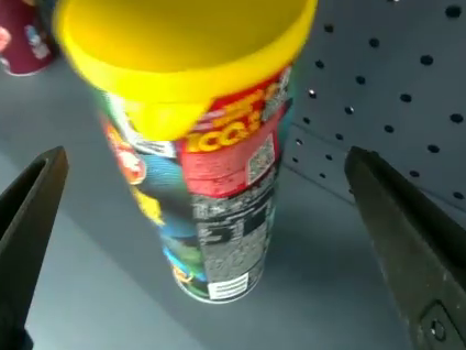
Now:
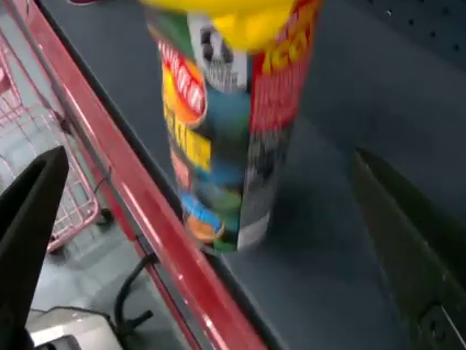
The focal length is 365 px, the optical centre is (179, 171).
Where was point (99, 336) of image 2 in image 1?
out of view
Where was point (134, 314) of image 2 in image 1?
out of view
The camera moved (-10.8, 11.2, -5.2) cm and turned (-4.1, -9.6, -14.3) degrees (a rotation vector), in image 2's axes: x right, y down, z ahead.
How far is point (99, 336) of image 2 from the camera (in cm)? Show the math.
Same point in image 1: out of view, so can't triangulate
Depth by eye ≈ 97.6 cm
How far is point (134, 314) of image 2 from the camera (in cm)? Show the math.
Same point in image 1: out of view, so can't triangulate
Depth by eye ≈ 117.6 cm
